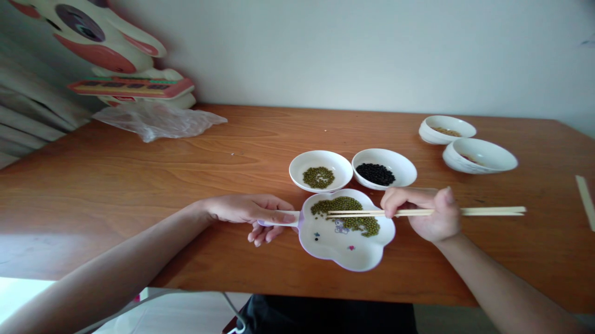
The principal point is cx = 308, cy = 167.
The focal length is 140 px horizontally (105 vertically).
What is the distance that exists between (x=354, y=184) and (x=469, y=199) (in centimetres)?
23.3

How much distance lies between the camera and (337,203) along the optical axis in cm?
27.1

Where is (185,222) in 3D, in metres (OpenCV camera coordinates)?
(-0.170, 0.100, 0.199)

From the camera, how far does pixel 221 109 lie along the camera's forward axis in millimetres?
496

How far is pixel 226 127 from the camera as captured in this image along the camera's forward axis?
42.8cm

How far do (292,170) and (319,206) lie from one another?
4.02 inches

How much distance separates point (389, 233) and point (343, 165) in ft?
0.537

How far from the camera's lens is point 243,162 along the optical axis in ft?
1.118

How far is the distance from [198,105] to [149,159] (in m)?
0.331

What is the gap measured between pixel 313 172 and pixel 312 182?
1.24 inches

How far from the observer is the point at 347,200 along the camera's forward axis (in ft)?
0.902

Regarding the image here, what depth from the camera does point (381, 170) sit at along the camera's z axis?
0.317m

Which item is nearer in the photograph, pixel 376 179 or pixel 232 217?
pixel 232 217

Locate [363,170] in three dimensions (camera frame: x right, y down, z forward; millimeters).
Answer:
(119, 8, 314)

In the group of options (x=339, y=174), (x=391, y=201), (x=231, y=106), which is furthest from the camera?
(x=231, y=106)

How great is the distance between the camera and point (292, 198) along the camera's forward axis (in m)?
0.273

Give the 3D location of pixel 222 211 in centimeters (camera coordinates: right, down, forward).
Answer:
(-11.7, 7.8, 19.5)

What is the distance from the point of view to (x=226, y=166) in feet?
1.094

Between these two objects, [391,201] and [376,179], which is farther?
[376,179]

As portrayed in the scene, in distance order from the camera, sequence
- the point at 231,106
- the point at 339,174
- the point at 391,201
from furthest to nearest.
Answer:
the point at 231,106, the point at 339,174, the point at 391,201

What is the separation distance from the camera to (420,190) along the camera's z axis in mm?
174

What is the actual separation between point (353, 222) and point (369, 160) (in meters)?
0.178
